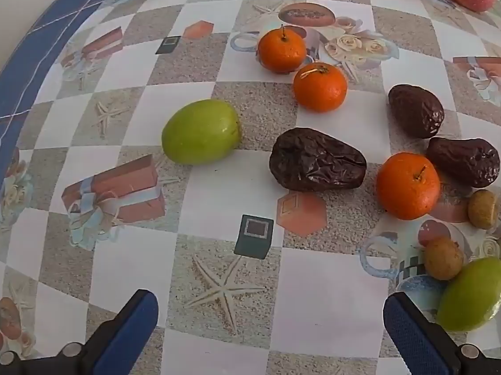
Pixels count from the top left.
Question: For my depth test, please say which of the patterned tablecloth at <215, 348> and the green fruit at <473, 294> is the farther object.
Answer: The patterned tablecloth is farther.

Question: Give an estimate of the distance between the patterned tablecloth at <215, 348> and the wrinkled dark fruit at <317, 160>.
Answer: Estimated: 124 millimeters.

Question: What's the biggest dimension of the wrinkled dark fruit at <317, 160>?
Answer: Maybe 56 millimeters.

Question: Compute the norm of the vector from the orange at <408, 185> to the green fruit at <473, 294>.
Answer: Around 74 millimeters.

